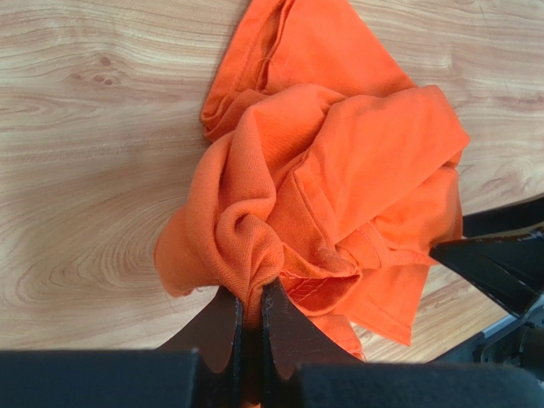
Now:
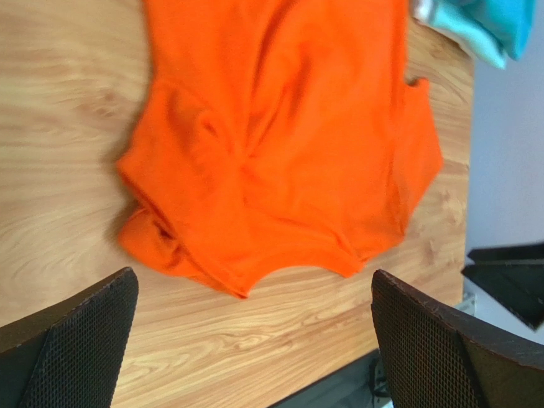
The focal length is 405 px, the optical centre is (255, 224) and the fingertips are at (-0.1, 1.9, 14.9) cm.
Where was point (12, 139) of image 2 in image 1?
out of view
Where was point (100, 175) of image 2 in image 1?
[106, 156]
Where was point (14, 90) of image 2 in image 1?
out of view
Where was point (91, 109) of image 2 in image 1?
[85, 78]
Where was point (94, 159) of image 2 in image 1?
[96, 138]
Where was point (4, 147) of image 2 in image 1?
out of view
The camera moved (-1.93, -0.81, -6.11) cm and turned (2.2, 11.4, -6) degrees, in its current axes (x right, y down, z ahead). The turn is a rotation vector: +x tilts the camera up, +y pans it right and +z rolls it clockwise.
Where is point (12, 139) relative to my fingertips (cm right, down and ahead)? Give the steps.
Match in image 1: out of view, so can't triangulate
Depth ≈ 23.1 cm
Right of the camera ≈ -14.1 cm
Down from the camera ≈ -4.9 cm
From the fingertips = (right, down, depth) - fingertips = (-14.1, -4.9, 23.1) - (-0.1, 1.9, 14.9) = (-14.0, -6.8, 8.2) cm
Between the fingers? no
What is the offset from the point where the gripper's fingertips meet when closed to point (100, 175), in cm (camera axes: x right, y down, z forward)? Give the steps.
Match in image 1: (106, 156)
Lens distortion: small
With the camera's turn undone = (106, 156) rotated by (-2.2, -11.4, 6) degrees = (16, 145)
Shift in x = 16 - 100 = -84 px
Pixels from centre = 16 - 255 = -239 px
Depth = (focal length * move right - pixels from centre * move ahead) / shift = (405 * (-1.93) - (-239) * (-6.11)) / (-84) = (-781.65 - 1460.29) / (-84) = -2241.94 / (-84) = 26.7 cm
Right of the camera = (x - centre x) * depth / focal length = (100 - 255) * 26.7 / 405 = -10.2 cm
Down from the camera = (y - centre y) * depth / focal length = (175 - 224) * 26.7 / 405 = -3.2 cm
From the fingertips = (right, down, depth) - fingertips = (-10.2, -3.2, 26.7) - (-0.1, 1.9, 14.9) = (-10.1, -5.1, 11.8) cm
Between the fingers? no
